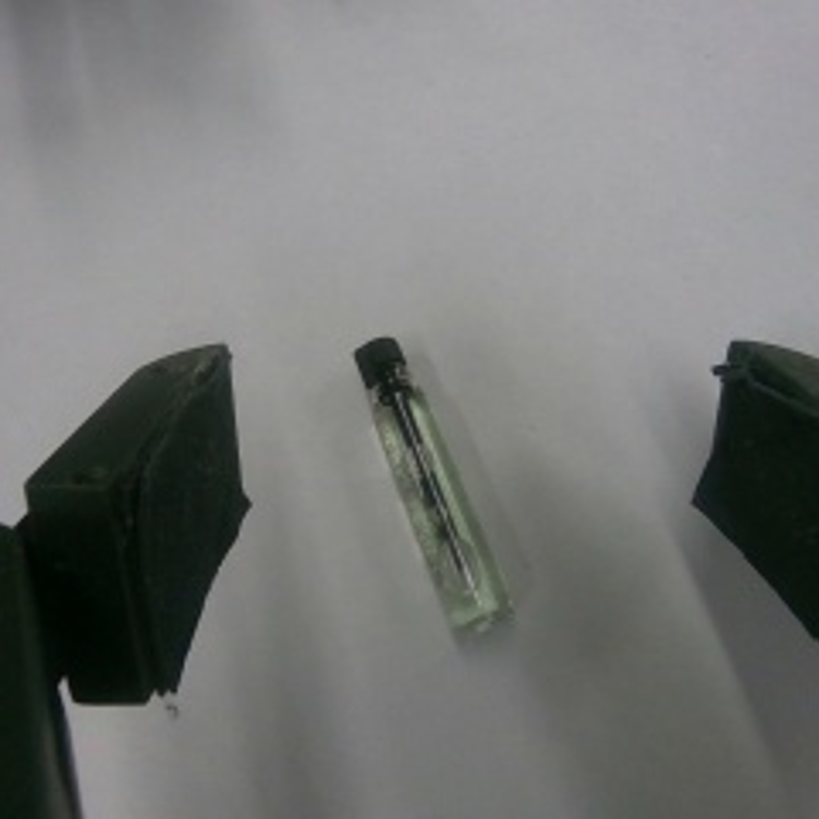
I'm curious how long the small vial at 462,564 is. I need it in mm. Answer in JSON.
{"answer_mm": 51}

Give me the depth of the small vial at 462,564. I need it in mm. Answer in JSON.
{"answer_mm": 115}

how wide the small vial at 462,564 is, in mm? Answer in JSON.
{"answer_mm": 10}

